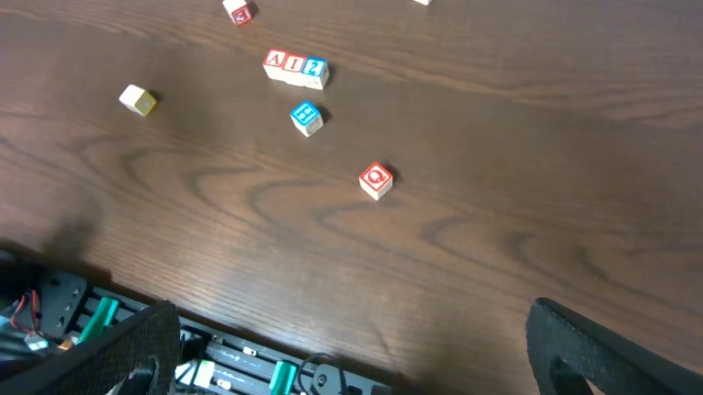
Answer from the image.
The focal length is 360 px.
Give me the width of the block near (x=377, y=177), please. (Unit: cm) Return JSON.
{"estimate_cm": 3.8}
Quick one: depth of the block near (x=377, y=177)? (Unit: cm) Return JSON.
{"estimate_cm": 43.5}
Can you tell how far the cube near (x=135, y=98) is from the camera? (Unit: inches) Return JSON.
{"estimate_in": 20.4}
